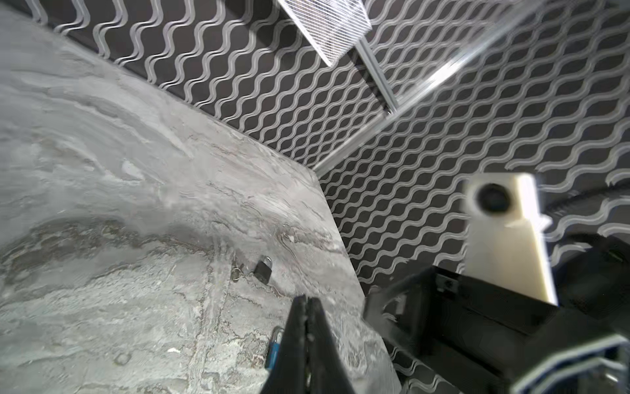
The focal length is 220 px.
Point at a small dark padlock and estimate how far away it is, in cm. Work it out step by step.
Pixel: (263, 267)
Edges: (259, 280), (270, 258)
Size in the image = √((270 − 259)² + (280 − 258)²) = 25 px
Real size ≈ 5.0 cm
Depth = focal length × real size ÷ size in the image = 220 × 5.0 ÷ 25 = 44.0 cm
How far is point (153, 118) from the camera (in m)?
0.42
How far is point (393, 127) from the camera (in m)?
0.83
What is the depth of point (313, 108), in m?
0.72
